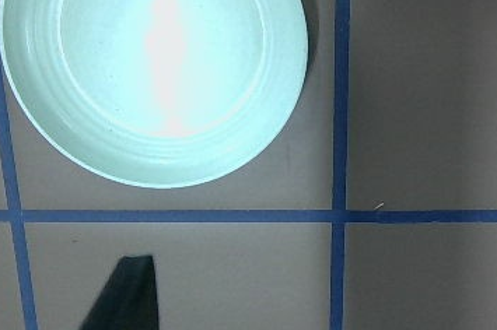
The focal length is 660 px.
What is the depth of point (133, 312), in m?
0.12
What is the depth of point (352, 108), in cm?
45.7
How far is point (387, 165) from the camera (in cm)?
47.1
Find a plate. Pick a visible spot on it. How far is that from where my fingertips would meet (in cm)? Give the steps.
Where the fingertips would meet: at (352, 266), depth ≈ 15.9 cm
Plate: at (151, 24), depth ≈ 43.4 cm
Forward = object depth - fingertip depth = 43.4 - 15.9 = 27.5 cm
Right of the fingertips ≈ -11.3 cm
Down from the fingertips ≈ -9.3 cm
Straight-line distance = √(forward² + right² + down²) = √(27.5² + (-11.3)² + (-9.3)²) = 31.2 cm
